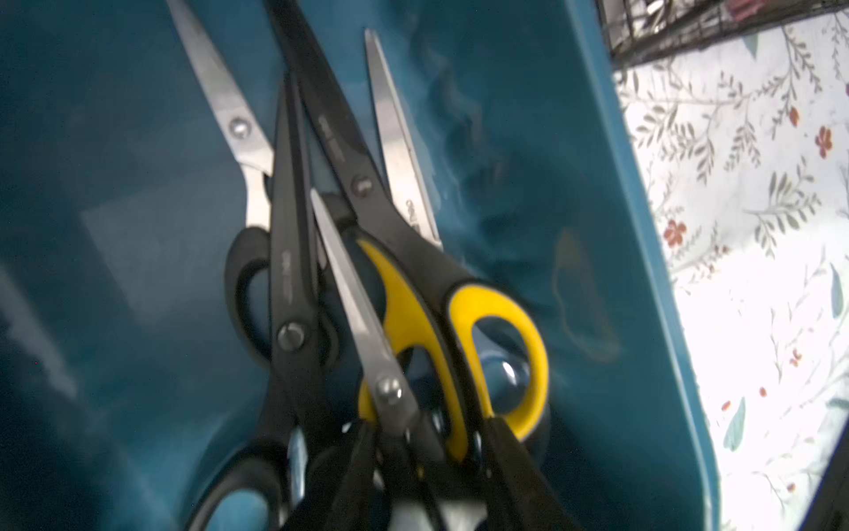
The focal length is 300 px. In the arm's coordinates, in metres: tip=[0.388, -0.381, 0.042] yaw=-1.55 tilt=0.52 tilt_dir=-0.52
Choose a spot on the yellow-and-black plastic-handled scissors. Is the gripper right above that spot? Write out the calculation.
Yellow-and-black plastic-handled scissors: at (437, 299)
Spot straight below the gripper: (424, 433)
Offset right in the picture ≈ 0.003 m
Offset up in the picture ≈ 0.040 m
Picture right, in the arm's axes = (cos(yaw), sin(yaw)) = (cos(-1.55), sin(-1.55)) = (0.021, -1.000)
Picture up, in the arm's axes = (-sin(yaw), cos(yaw)) = (1.000, 0.021)
Move = offset right × picture right + offset up × picture up = 0.003 × (0.021, -1.000) + 0.040 × (1.000, 0.021) = (0.040, -0.002) m
Target = tip + move = (0.388, -0.381) + (0.040, -0.002) = (0.428, -0.383) m
Distance to move = √(0.040² + (-0.002)²) = 0.040 m
Lined up (within 0.02 m)? 0.040 ≥ 0.02, so no
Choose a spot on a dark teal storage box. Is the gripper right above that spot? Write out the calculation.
Dark teal storage box: at (131, 382)
Spot straight below the gripper: (424, 433)
Offset right in the picture ≈ -0.087 m
Offset up in the picture ≈ 0.018 m
Picture right, in the arm's axes = (cos(yaw), sin(yaw)) = (cos(-1.55), sin(-1.55)) = (0.021, -1.000)
Picture up, in the arm's axes = (-sin(yaw), cos(yaw)) = (1.000, 0.021)
Move = offset right × picture right + offset up × picture up = -0.087 × (0.021, -1.000) + 0.018 × (1.000, 0.021) = (0.016, 0.087) m
Target = tip + move = (0.388, -0.381) + (0.016, 0.087) = (0.404, -0.294) m
Distance to move = √(0.016² + 0.087²) = 0.088 m
Lined up (within 0.02 m)? 0.088 ≥ 0.02, so no
